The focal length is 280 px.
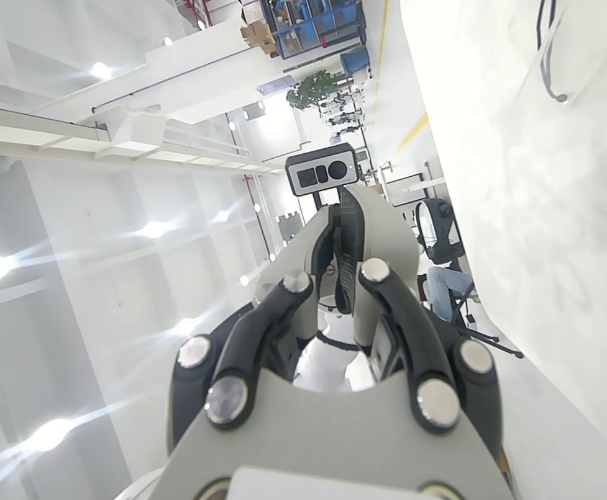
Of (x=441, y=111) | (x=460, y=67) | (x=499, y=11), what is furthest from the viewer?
(x=441, y=111)

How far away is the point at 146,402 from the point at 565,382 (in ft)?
16.99

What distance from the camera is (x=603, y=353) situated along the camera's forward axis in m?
0.20

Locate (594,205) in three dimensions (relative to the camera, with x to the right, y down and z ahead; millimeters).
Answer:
(192, -29, 158)

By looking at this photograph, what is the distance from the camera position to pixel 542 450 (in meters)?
2.37

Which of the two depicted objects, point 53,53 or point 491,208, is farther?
point 53,53

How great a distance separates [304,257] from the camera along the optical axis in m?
0.10

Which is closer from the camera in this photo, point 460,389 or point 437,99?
point 460,389

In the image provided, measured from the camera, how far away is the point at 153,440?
4.50m

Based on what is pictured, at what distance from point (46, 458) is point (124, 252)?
2403 millimetres

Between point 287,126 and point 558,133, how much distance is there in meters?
6.86

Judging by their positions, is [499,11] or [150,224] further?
[150,224]

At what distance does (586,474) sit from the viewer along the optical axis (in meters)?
1.76

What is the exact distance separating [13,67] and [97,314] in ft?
11.15

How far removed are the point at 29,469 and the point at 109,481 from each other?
34.02 inches

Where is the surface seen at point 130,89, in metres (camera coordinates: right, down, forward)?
(-3.169, -3.016, 5.067)

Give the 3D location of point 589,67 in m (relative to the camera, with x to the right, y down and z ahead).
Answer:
(0.165, -0.104, 0.125)

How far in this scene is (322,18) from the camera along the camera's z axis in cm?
395.5

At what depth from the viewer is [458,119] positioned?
1.054 feet

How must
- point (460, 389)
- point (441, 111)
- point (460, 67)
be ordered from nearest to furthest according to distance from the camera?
point (460, 389) → point (460, 67) → point (441, 111)

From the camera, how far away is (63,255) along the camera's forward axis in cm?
403.2

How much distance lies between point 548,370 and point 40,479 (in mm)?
5201

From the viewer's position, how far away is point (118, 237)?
4560 mm
